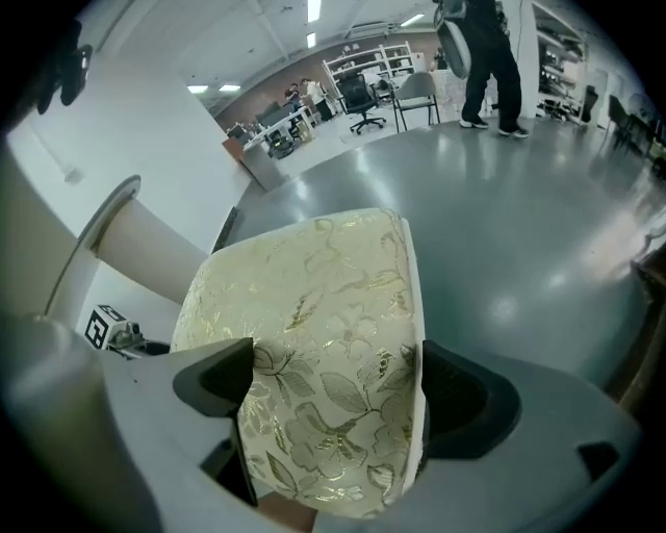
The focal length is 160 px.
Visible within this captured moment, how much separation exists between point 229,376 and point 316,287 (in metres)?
0.08

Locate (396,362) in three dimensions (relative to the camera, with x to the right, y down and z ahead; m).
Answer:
(0.036, 0.055, 0.079)

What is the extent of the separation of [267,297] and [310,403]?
8.2 cm

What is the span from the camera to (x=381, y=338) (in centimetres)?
8.5

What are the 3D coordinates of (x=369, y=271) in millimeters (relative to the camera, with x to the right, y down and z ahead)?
(25, 3, 106)

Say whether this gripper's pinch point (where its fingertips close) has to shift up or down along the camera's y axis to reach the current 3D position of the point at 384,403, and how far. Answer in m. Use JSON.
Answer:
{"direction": "down", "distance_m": 0.023}

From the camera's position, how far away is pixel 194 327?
0.14 metres

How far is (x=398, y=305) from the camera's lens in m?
0.09

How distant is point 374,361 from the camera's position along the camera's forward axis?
0.08 metres

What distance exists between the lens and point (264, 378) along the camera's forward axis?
3.53 inches

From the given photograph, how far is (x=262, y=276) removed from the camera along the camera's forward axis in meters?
0.13

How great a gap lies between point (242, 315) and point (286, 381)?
0.07 meters

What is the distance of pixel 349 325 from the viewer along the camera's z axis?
0.303 ft

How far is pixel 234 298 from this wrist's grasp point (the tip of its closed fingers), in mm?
94

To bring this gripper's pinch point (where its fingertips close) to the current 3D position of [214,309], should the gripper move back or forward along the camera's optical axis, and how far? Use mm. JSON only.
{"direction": "forward", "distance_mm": 32}

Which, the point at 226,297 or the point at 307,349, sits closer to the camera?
the point at 307,349

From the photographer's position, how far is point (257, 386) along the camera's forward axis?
0.09m

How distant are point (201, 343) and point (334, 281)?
168 millimetres

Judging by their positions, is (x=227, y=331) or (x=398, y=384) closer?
(x=398, y=384)

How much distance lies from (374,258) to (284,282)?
71 mm

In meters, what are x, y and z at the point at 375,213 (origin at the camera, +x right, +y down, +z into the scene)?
(0.036, -0.046, 0.130)

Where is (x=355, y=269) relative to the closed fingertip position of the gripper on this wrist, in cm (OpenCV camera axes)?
(2.2, -5.1, 0.2)

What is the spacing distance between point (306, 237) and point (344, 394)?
0.390 ft

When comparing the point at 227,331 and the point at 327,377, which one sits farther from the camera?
the point at 227,331

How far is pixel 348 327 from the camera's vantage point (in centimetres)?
9.2
